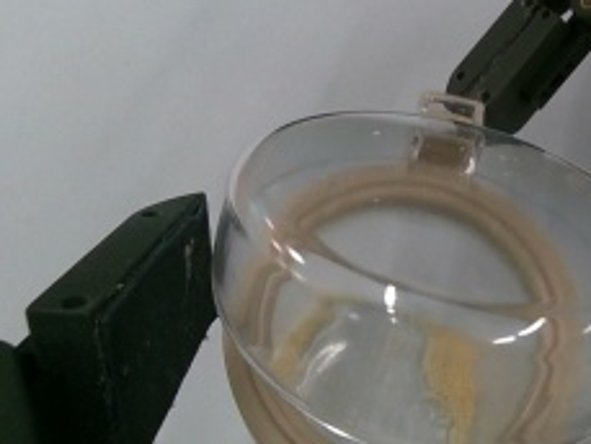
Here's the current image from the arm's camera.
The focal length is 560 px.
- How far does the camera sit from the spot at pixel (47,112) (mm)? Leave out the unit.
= 265
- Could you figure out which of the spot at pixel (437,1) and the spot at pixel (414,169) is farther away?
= spot at pixel (437,1)
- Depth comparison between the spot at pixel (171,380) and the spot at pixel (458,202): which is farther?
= spot at pixel (458,202)
